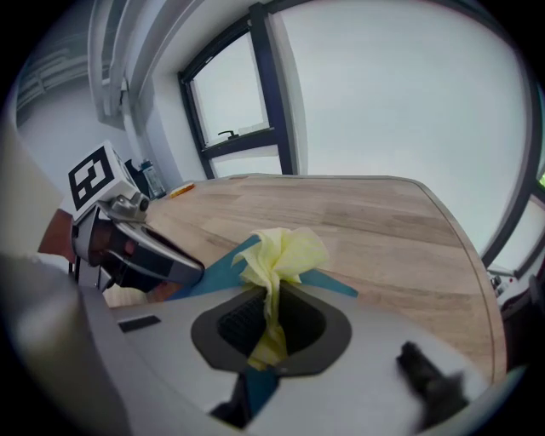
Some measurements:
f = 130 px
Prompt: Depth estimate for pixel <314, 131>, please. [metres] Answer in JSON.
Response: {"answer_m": 0.636}

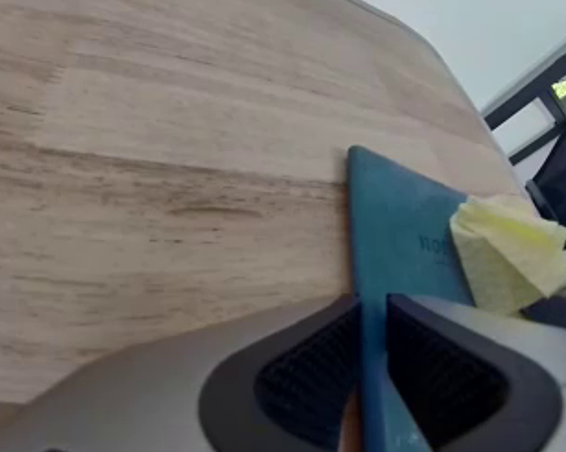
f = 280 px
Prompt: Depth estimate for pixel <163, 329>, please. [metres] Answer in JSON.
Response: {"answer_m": 0.090}

